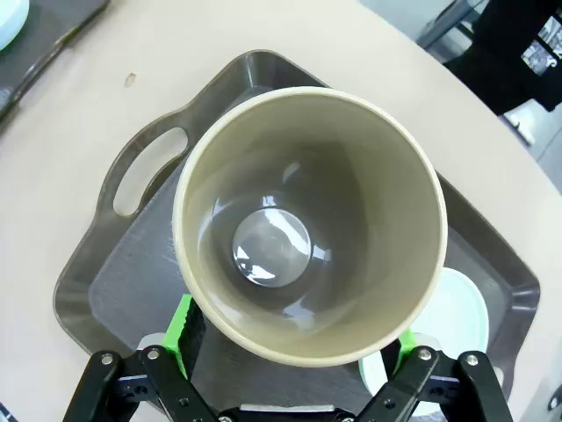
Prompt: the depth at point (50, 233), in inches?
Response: about 9.0 inches

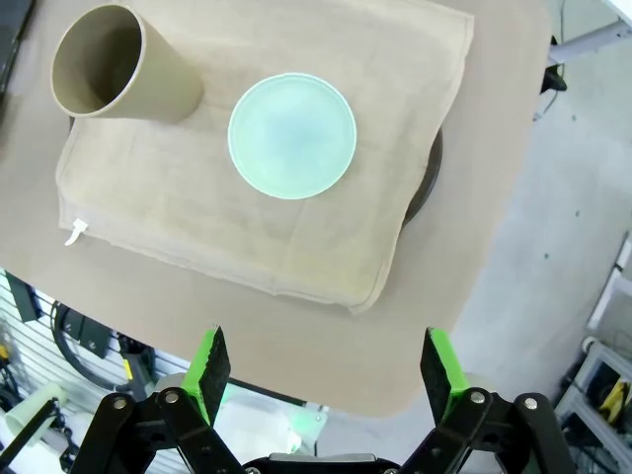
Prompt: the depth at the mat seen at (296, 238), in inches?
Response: about 14.6 inches

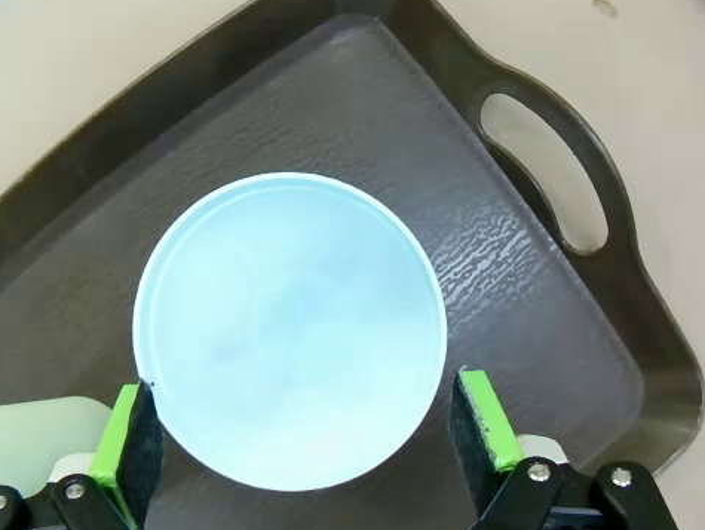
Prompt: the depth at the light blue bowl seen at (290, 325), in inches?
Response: about 7.3 inches

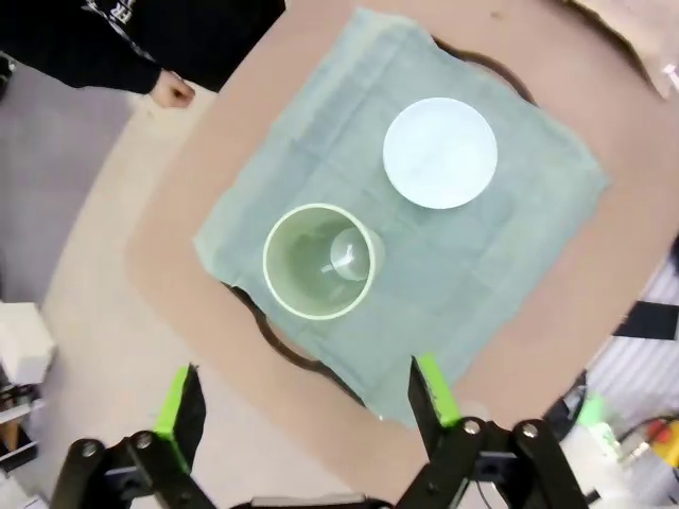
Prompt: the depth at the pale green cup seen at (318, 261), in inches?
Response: about 17.2 inches

